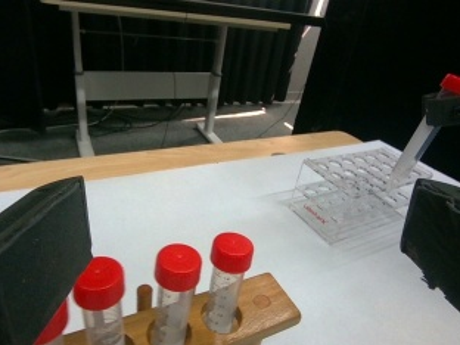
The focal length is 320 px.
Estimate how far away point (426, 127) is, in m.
0.286
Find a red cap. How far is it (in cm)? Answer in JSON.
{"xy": [99, 288], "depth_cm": 12.4}
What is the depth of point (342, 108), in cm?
146.1
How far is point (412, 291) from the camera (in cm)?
32.9
